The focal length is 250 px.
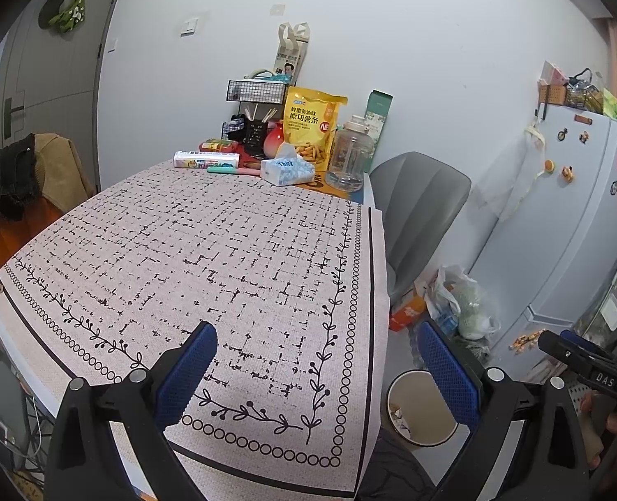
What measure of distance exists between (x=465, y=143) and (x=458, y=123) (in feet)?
0.324

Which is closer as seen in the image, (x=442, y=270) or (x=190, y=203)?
(x=190, y=203)

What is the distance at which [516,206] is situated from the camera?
812 millimetres

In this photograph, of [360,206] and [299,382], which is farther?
[360,206]

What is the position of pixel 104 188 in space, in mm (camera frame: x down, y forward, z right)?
(-483, 1456, -1600)

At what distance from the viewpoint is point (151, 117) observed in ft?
3.708

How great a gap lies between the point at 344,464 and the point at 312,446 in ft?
0.119

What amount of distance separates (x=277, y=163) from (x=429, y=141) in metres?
0.740

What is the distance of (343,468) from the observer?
165 millimetres

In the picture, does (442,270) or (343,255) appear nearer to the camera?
(343,255)

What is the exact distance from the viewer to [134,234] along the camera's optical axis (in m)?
0.374

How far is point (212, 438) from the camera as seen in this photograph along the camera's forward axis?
0.168 meters

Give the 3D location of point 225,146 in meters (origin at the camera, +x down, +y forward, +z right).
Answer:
(-0.321, 0.709, -0.260)

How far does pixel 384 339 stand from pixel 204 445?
0.258 meters

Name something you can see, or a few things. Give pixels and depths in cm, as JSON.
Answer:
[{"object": "trash bin", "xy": [423, 412], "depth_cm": 64.9}, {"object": "patterned tablecloth", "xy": [218, 252], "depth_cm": 38.7}]

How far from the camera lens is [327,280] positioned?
39.0 cm

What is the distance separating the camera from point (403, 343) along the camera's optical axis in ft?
4.030

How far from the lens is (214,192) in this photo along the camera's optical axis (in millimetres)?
563
